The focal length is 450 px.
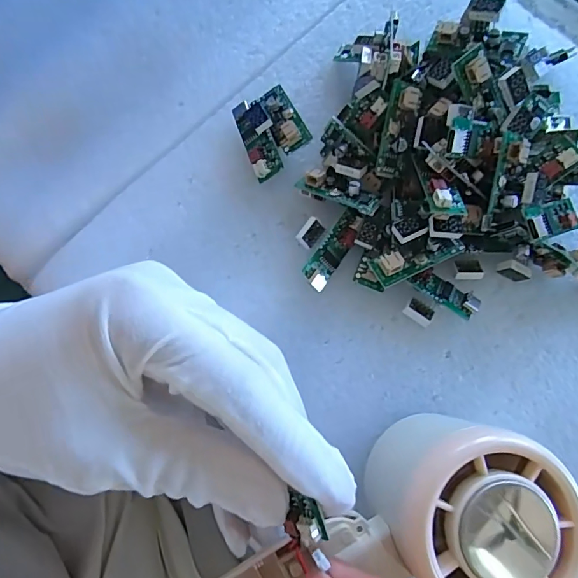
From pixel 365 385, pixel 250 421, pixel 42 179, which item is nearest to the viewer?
pixel 250 421

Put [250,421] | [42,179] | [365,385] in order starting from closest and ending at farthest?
[250,421] → [365,385] → [42,179]

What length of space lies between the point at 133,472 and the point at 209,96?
17.1cm

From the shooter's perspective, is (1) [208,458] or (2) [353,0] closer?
(1) [208,458]

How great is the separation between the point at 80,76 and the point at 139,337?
165mm

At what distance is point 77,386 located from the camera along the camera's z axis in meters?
0.132

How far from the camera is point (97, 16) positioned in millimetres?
232

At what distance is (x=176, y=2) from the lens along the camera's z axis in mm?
230

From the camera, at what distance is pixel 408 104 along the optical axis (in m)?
0.184

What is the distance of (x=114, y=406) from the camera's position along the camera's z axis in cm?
13.5

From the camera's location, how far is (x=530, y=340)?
19.5cm

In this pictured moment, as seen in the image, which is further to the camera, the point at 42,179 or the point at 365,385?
the point at 42,179

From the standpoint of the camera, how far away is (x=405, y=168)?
19.6 cm

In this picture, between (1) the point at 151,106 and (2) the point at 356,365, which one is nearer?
(2) the point at 356,365

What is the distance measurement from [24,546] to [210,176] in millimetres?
248

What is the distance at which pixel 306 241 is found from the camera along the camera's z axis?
19.7 cm

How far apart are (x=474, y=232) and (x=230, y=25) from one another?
159 millimetres

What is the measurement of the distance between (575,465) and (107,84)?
27.5 cm

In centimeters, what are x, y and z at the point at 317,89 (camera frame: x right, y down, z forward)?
(1.4, -9.8, 22.1)

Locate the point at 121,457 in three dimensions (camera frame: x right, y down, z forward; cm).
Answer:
(-5.0, 5.0, 13.3)

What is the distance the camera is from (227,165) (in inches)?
8.20

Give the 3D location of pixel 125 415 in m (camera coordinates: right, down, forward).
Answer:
(-0.049, 0.038, 0.136)

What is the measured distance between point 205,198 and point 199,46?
82 millimetres
